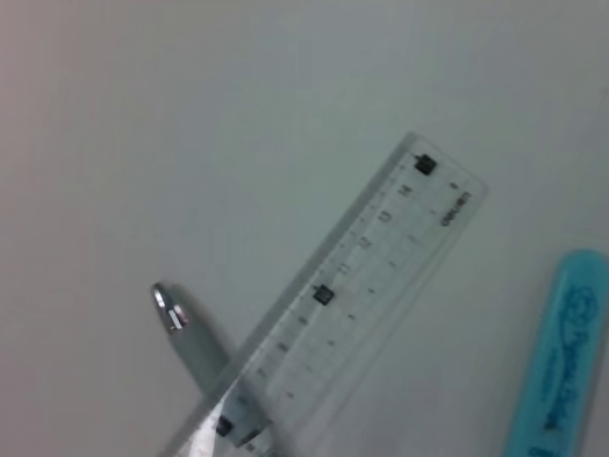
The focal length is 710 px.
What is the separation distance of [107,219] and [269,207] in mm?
53

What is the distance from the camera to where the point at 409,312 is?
217 millimetres

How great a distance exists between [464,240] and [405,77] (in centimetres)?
5.2

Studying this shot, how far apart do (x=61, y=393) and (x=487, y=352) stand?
0.450 ft

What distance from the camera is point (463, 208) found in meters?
0.21

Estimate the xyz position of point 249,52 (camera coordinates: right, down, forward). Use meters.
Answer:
(-0.017, -0.054, 0.218)

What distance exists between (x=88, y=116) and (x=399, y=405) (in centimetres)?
13.3

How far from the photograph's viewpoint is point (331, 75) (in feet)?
0.70

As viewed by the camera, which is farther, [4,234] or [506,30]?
[4,234]

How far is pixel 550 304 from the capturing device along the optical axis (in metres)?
0.21

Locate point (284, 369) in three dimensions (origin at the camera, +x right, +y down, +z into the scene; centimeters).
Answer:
(-0.6, 4.4, 22.2)

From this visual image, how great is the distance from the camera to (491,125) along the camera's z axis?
21.0 centimetres

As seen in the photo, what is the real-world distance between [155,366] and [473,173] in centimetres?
11.7

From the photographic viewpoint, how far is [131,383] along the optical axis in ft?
0.76

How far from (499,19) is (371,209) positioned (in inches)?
2.65

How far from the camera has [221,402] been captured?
221 mm

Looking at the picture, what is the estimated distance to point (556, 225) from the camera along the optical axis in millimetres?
210

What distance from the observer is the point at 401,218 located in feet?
0.71

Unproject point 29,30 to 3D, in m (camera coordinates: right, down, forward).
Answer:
(-0.088, -0.063, 0.226)
